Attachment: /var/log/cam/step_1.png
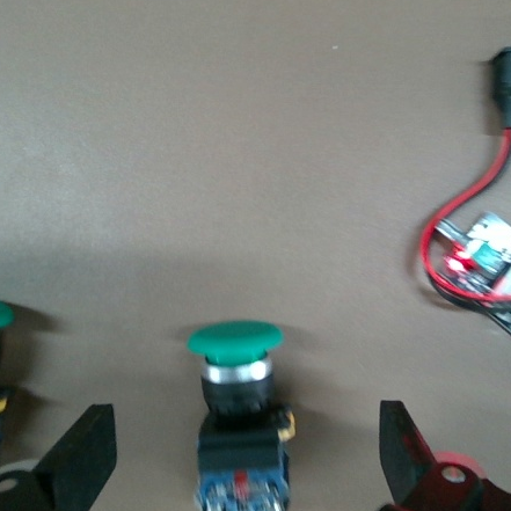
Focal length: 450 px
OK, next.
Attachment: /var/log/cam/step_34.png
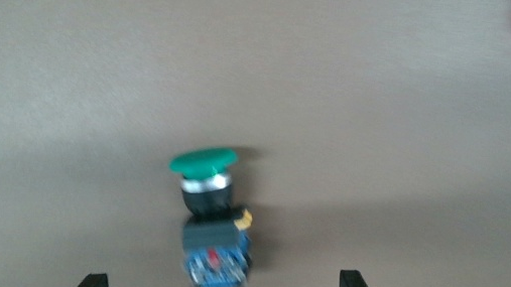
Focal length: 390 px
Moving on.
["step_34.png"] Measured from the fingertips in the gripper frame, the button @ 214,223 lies 0.4 in left, 0.3 in up and 2.2 in forward.
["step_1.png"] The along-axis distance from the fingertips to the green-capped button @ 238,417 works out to 0.6 in.
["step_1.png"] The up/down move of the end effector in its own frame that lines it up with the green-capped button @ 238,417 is 0.4 in down.
